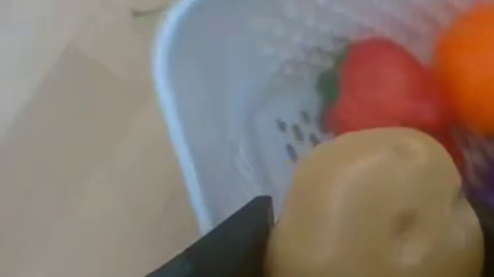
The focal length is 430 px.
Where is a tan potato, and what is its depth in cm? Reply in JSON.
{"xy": [374, 258], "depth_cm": 7.8}
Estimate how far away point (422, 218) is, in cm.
8.0
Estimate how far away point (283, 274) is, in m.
0.08
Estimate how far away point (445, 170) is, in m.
0.09
